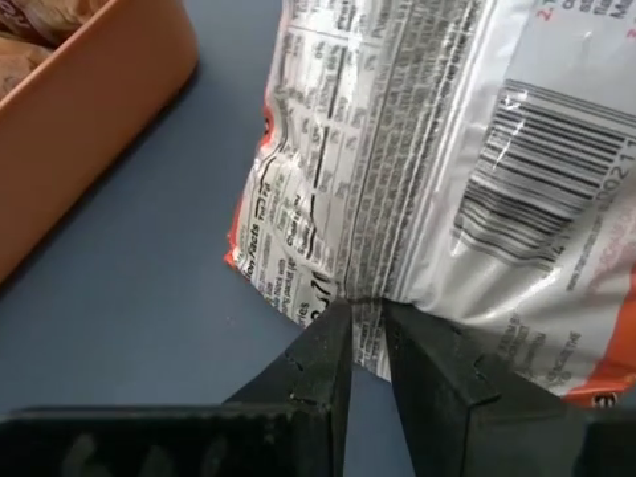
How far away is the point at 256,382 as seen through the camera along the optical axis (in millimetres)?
65

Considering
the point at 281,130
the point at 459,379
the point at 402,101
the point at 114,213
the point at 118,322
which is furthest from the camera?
the point at 114,213

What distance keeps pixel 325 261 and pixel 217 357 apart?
0.05 m

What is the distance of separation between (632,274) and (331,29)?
7.8 cm

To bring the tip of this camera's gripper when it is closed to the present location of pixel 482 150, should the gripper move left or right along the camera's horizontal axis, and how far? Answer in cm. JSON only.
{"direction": "right", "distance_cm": 1.8}

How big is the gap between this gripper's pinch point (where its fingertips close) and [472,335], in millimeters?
28

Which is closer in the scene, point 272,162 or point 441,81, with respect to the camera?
point 441,81

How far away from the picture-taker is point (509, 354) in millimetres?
88

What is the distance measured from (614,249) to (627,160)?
0.02 meters

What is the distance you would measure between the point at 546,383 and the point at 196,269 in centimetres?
11.0

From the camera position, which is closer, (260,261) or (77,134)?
(260,261)

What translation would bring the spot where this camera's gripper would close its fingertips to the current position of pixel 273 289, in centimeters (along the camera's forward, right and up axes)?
(1.2, -2.6, 0.6)

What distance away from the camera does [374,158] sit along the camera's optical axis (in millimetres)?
91

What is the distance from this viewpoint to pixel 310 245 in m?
0.11

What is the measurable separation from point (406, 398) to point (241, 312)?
65 mm

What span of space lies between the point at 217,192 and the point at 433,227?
0.316 feet

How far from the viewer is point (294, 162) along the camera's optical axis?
0.356ft

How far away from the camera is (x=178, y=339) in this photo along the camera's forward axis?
138mm

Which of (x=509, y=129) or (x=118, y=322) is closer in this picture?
(x=509, y=129)

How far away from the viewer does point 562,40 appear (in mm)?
70

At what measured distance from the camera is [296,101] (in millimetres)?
102

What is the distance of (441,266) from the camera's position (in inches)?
3.54

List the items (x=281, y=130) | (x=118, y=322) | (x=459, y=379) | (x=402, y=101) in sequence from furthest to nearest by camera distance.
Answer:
(x=118, y=322) → (x=281, y=130) → (x=402, y=101) → (x=459, y=379)

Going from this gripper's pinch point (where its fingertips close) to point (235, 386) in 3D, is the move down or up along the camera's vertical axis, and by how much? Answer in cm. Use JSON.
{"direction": "down", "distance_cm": 2.3}

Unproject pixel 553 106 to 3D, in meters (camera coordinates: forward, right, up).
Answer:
(0.073, 0.041, 0.023)

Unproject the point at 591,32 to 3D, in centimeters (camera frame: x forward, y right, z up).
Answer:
(6.8, 4.5, 3.4)

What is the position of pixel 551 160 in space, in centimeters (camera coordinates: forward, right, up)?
(7.6, 4.2, 1.4)
